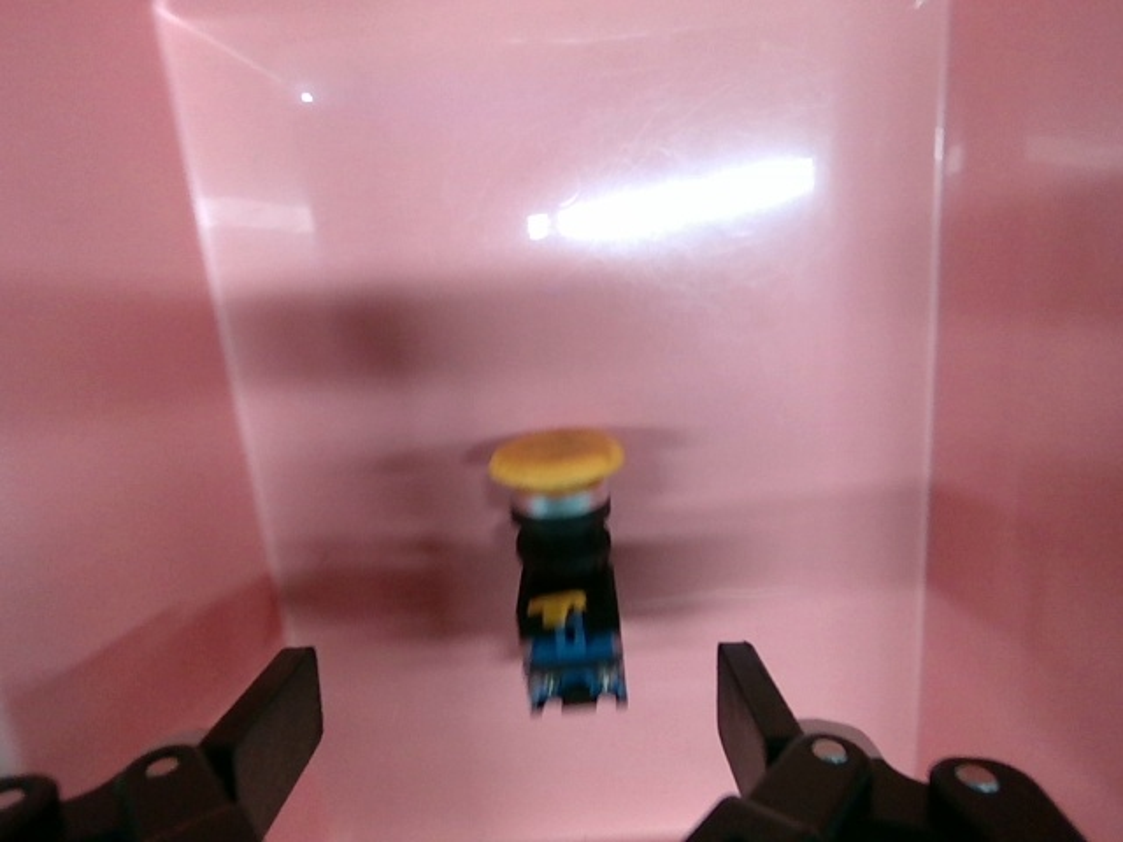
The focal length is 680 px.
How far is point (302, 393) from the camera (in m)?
0.202
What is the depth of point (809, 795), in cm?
9.7
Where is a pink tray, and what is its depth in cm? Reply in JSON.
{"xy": [158, 439], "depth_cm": 17.6}
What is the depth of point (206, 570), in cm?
19.2
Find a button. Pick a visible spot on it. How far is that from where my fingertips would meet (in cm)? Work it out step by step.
Where the fingertips would meet: at (521, 671), depth: about 16.4 cm
Button: at (558, 570), depth: about 18.2 cm
Forward = object depth - fingertip depth = 18.2 - 16.4 = 1.8 cm
Right of the fingertips: about 0.9 cm
Down from the fingertips: about -2.0 cm
Total distance = sqrt(forward^2 + right^2 + down^2) = sqrt(1.8^2 + 0.9^2 + (-2.0)^2) = 2.8 cm
